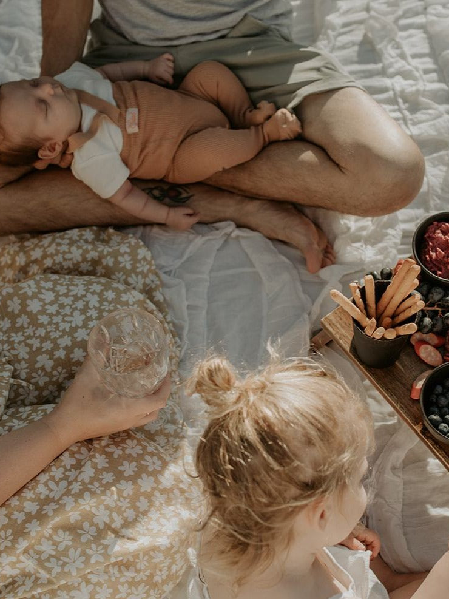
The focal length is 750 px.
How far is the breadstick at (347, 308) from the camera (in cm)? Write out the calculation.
Edges: (331, 290), (367, 324)
True size ≈ 8.7 cm
Apparent size = sqrt((367 - 331)^2 + (324 - 290)^2) = 50 px
Distance from the camera = focal length * true size / apparent size = 750 * 8.7 / 50 = 130.5 cm
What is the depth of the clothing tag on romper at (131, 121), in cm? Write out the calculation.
Edges: (131, 107), (132, 134)
True size ≈ 6.0 cm
Apparent size = sqrt((132 - 131)^2 + (134 - 107)^2) = 27 px
Distance from the camera = focal length * true size / apparent size = 750 * 6.0 / 27 = 166.7 cm
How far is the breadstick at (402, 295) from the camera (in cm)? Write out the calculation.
Edges: (416, 264), (383, 319)
True size ≈ 10.9 cm
Apparent size = sqrt((416 - 383)^2 + (319 - 264)^2) = 64 px
Distance from the camera = focal length * true size / apparent size = 750 * 10.9 / 64 = 127.7 cm
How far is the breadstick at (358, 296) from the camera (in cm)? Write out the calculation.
Edges: (354, 281), (362, 314)
True size ≈ 5.9 cm
Apparent size = sqrt((362 - 354)^2 + (314 - 281)^2) = 34 px
Distance from the camera = focal length * true size / apparent size = 750 * 5.9 / 34 = 130.1 cm
